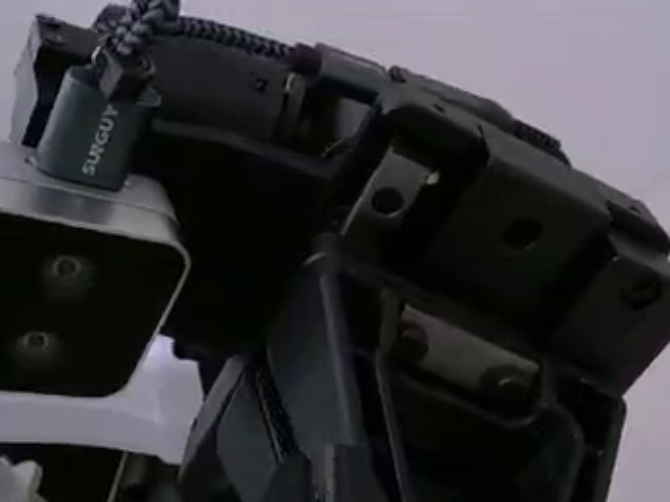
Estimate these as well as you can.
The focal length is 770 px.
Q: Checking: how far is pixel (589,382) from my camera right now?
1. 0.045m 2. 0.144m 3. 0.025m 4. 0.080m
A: 2
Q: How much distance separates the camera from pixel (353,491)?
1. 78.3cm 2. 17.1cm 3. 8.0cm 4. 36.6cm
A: 3
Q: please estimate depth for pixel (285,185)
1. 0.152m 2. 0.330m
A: 1
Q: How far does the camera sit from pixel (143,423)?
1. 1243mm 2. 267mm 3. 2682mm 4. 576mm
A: 2
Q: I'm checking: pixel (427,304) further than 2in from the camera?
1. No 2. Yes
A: 2
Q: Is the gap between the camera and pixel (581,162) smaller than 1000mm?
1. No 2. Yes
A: 2
